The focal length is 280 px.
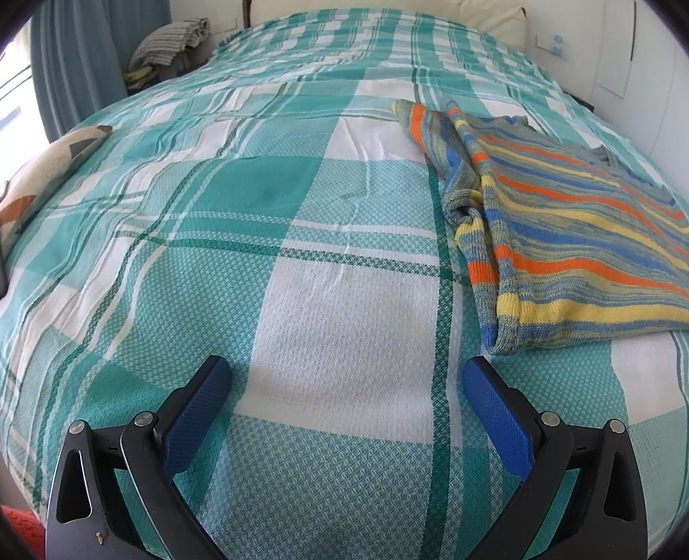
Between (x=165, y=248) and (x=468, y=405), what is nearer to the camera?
(x=468, y=405)

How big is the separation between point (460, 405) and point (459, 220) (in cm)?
9.3

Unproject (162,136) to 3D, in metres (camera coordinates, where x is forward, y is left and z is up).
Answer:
(0.243, 0.213, 0.168)

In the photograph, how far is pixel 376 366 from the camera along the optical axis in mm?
92

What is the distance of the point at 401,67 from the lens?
36.4cm

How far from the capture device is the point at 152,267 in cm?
12.4

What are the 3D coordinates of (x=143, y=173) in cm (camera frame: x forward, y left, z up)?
(19.0, 18.1, 9.7)

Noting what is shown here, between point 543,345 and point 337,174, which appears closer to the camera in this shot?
point 543,345

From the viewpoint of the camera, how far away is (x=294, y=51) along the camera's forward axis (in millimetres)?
830

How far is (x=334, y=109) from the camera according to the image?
24.7 centimetres

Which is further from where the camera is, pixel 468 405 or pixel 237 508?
pixel 468 405

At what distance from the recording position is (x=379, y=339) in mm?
98

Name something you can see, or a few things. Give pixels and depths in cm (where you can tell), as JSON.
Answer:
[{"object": "small striped knit sweater", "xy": [570, 234], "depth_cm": 12.0}, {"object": "patterned cushion", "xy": [43, 171]}]

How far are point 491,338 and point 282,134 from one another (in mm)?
212

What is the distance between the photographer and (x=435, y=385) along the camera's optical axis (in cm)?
8.8

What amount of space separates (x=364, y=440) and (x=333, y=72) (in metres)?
0.463

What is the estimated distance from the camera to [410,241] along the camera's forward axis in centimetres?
13.0

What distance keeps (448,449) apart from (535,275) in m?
0.086
